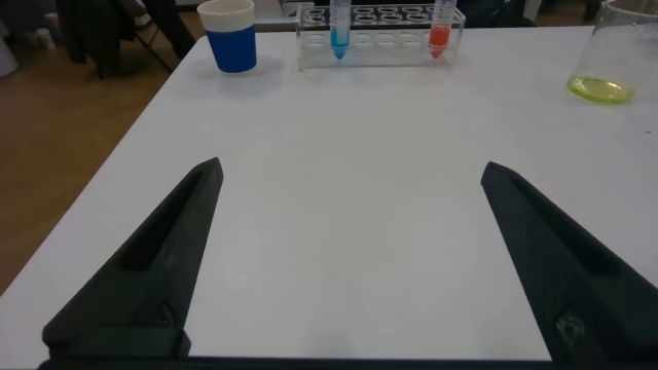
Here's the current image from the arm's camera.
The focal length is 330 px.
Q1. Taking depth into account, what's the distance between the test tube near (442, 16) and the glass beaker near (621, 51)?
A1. 21.2 cm

